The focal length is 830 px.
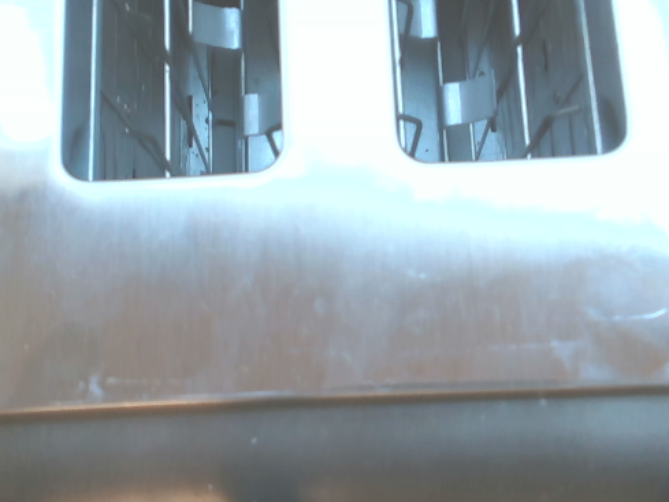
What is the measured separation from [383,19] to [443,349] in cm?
5.1

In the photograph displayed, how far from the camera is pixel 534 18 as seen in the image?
16.6 centimetres

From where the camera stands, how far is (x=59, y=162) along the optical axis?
4.86 inches

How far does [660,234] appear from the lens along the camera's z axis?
12.0 centimetres

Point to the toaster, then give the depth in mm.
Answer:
(315, 290), 118 mm

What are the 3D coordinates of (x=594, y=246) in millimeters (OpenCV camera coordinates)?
(37, -1, 119)

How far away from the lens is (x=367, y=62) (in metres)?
0.12

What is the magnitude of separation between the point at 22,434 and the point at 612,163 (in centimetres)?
9.3

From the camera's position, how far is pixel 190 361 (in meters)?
0.12

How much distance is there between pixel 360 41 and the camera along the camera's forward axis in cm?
12.5

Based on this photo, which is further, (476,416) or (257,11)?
(257,11)

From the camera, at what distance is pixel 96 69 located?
0.14 meters

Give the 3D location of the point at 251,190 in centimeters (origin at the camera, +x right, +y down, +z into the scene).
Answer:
(-1.2, -0.9, 12.1)

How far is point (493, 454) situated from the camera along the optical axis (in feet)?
0.39

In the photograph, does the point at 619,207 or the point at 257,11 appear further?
the point at 257,11

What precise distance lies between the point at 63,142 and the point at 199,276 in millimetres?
30

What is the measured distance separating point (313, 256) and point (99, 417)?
0.125ft
